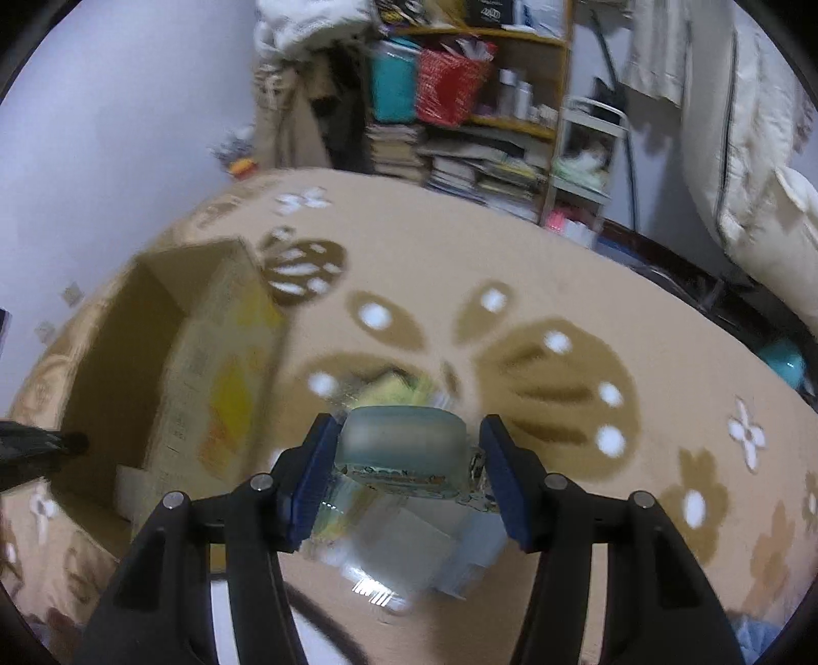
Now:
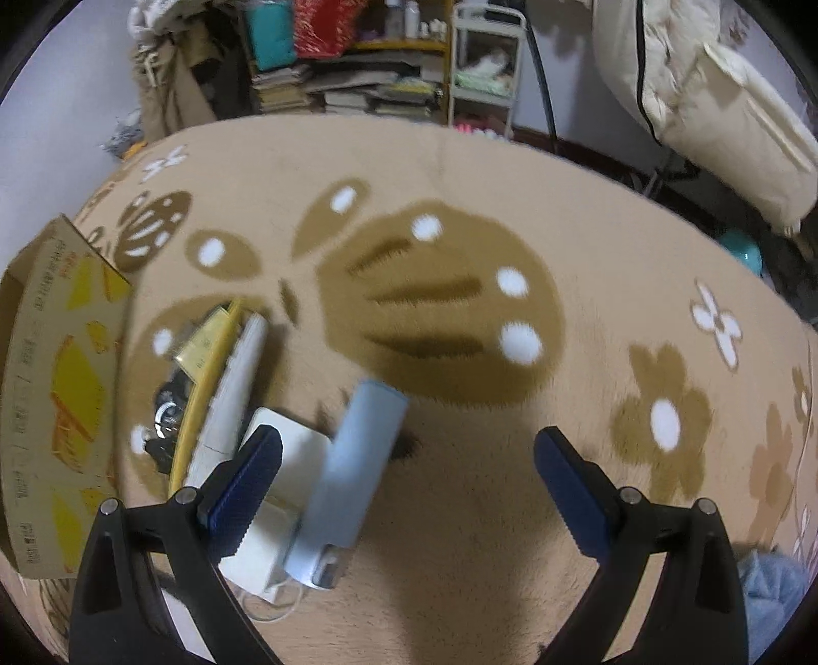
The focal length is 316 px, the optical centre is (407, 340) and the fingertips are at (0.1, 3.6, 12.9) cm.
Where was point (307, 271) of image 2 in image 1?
[467, 359]
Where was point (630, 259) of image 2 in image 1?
[692, 380]
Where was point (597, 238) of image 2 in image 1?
[672, 361]
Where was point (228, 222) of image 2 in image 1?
[390, 292]
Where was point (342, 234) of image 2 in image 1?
[495, 333]
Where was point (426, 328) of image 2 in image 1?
[552, 421]
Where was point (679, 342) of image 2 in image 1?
[713, 448]
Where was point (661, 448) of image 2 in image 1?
[689, 526]
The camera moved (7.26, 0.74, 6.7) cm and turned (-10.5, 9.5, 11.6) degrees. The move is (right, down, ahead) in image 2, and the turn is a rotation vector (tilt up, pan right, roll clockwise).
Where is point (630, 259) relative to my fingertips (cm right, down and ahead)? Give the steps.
Match in image 1: (692, 380)
Lens distortion: too large to triangulate
Depth by eye: about 21.7 cm
Right of the camera: about 19.3 cm
Down from the camera: about -7.0 cm
From the fingertips = (right, down, depth) - fingertips = (19.3, -7.0, 21.7) - (0.1, 3.6, 12.9) = (19.2, -10.6, 8.8) cm
Between the fingers? no
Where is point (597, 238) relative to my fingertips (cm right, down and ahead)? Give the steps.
Match in image 1: (672, 361)
Lens distortion: too large to triangulate
Depth by eye: about 22.6 cm
Right of the camera: about 16.4 cm
Down from the camera: about -8.8 cm
From the fingertips = (right, down, depth) - fingertips = (16.4, -8.8, 22.6) - (0.1, 3.6, 12.9) = (16.3, -12.4, 9.7) cm
Between the fingers? no
